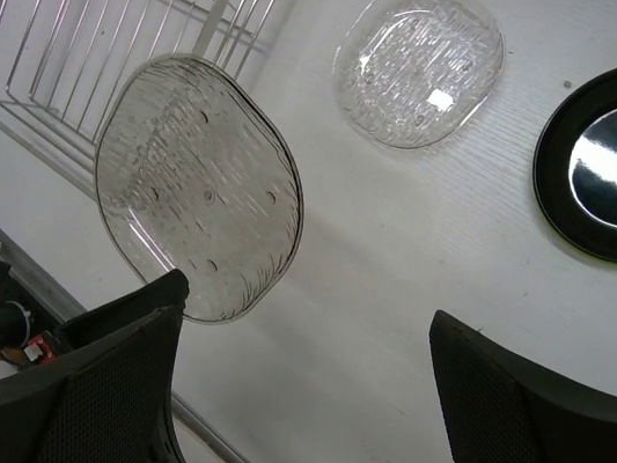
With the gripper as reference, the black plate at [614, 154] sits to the right.
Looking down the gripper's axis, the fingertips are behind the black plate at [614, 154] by 0.21m.
